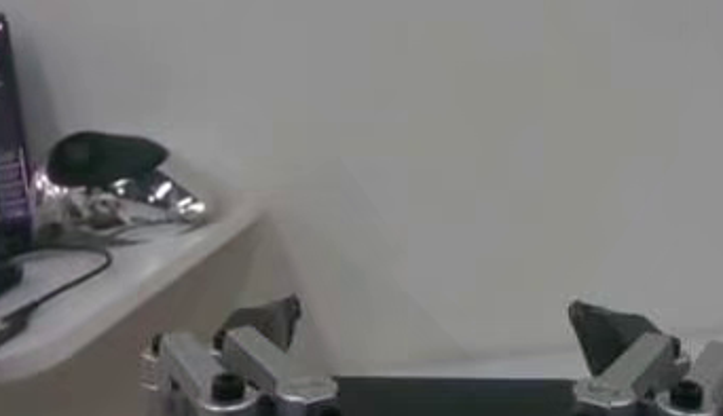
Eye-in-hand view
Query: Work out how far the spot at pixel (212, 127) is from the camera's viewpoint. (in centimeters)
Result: Around 77.2 centimeters.
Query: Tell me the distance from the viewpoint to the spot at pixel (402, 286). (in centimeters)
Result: Around 73.9 centimeters.
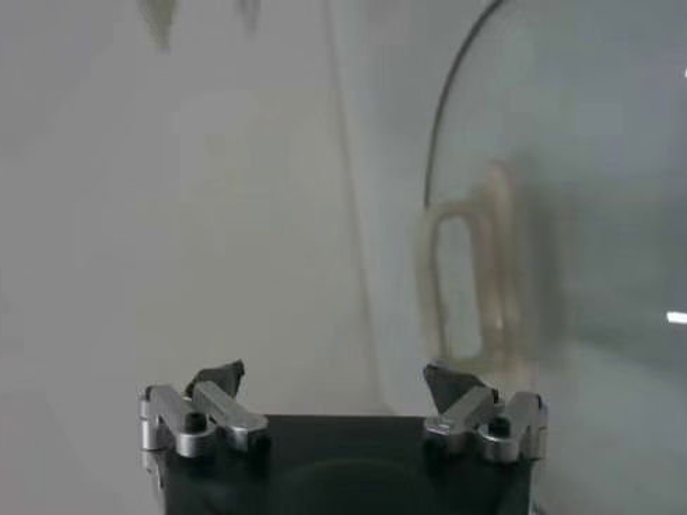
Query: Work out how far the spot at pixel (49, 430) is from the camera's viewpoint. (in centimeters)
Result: Around 56.6 centimeters.
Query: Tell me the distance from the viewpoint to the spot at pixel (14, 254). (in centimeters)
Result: Around 54.6 centimeters.
